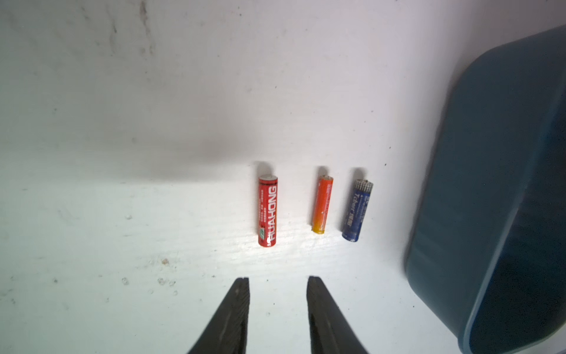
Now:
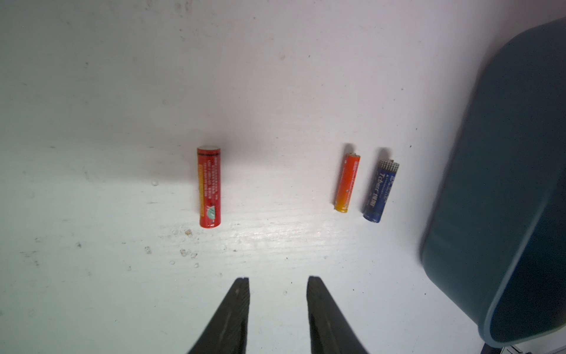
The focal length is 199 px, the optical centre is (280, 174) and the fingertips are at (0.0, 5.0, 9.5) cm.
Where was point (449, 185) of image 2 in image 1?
[426, 200]
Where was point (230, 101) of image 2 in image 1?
[200, 134]
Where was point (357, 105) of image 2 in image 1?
[328, 129]
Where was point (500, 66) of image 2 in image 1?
[467, 84]
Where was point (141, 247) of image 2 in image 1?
[119, 279]
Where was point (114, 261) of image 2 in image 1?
[91, 294]
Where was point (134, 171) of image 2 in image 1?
[108, 206]
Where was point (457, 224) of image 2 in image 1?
[435, 240]
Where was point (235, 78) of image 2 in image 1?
[203, 113]
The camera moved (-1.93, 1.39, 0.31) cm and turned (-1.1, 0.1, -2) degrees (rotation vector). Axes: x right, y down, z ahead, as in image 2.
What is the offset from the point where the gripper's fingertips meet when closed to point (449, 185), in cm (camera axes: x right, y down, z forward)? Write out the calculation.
Match in image 1: (426, 200)
Lens distortion: small
Corrected for the turn = (426, 200) rotated by (1.1, -0.1, 2) degrees = (424, 201)
Disparity in x = 424 − 449 = -25 px
Pixels from centre = 424 − 280 = 144 px
Depth = (focal length × move right − pixels from centre × move ahead) / disparity = (199 × (-1.93) − 144 × 0.31) / (-25) = (-384.07 − 44.64) / (-25) = -428.71 / (-25) = 17.1 cm
Right of the camera ≈ 14.5 cm
Down from the camera ≈ 0.8 cm
From the fingertips = (right, down, depth) − fingertips = (14.5, 0.8, 17.1) − (0.0, 5.0, 9.5) = (14.5, -4.2, 7.6) cm
If I closed now, would that point be between the fingertips? no
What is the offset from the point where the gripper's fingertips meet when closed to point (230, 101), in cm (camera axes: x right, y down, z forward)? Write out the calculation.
Match in image 1: (200, 134)
Lens distortion: small
Corrected for the turn = (200, 134) rotated by (1.1, -0.1, 2) degrees = (201, 127)
Disparity in x = 201 − 230 = -29 px
Pixels from centre = 201 − 280 = -79 px
Depth = (focal length × move right − pixels from centre × move ahead) / disparity = (199 × (-1.93) − (-79) × 0.31) / (-29) = (-384.07 − (-24.49)) / (-29) = -359.58 / (-29) = 12.4 cm
Right of the camera ≈ -3.1 cm
Down from the camera ≈ -4.3 cm
From the fingertips = (right, down, depth) − fingertips = (-3.1, -4.3, 12.4) − (0.0, 5.0, 9.5) = (-3.1, -9.3, 2.9) cm
If I closed now, would that point be between the fingertips? no
